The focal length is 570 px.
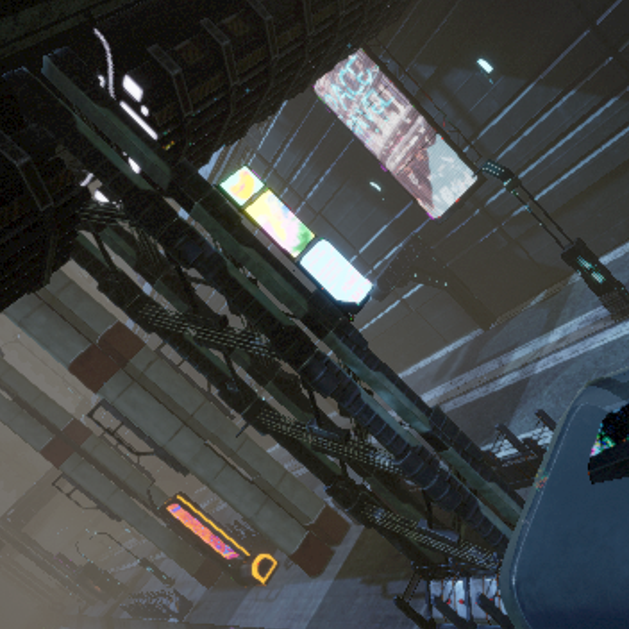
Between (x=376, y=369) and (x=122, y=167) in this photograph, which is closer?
(x=122, y=167)

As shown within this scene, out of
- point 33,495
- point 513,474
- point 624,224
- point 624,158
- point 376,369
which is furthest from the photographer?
point 33,495

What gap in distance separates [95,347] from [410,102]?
42.1ft

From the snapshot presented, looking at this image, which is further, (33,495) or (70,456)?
(33,495)

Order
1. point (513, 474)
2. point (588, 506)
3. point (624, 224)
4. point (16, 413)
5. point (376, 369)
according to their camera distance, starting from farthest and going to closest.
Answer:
point (16, 413) → point (624, 224) → point (513, 474) → point (376, 369) → point (588, 506)

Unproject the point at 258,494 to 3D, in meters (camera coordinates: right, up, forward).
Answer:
(-1.83, -5.87, 17.80)

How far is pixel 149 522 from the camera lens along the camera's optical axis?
2588 centimetres

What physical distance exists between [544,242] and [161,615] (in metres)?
25.0

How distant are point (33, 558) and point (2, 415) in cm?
3518

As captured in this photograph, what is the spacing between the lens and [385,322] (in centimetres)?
2756

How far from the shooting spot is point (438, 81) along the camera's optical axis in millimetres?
19994

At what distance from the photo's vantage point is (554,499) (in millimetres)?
3863

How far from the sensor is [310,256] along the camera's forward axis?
10.5 m

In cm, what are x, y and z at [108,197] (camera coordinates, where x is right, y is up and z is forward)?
(-383, 205, 1120)

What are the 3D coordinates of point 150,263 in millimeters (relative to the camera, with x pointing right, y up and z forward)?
(-3245, 904, 11742)

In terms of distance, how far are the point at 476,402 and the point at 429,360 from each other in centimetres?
824

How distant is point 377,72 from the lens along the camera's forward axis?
20.7m

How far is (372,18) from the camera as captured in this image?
1637 cm

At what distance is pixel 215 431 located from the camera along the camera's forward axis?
18.1 m

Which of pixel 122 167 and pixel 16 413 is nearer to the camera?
pixel 122 167

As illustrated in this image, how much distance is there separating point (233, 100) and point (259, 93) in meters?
1.33

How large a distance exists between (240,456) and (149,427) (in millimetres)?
3012

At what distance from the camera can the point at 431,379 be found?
24.4 m
